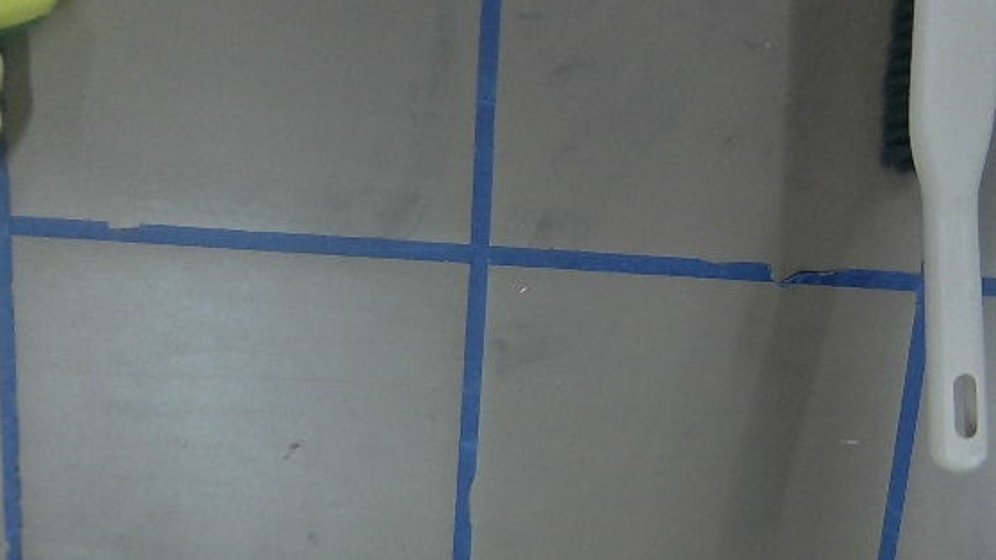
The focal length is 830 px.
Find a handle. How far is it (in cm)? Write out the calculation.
Position in the image: (954, 384)
Opposite edges: (947, 192), (958, 469)
Span in pixels = √((958 − 947)² + (469 − 192)²) = 277 px
Real span ≈ 12.7 cm
Distance from the camera = focal length × real span ÷ span in pixels = 830 × 12.7 ÷ 277 = 38.1 cm
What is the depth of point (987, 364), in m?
0.449
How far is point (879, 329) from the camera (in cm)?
44.4
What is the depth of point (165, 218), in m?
0.420
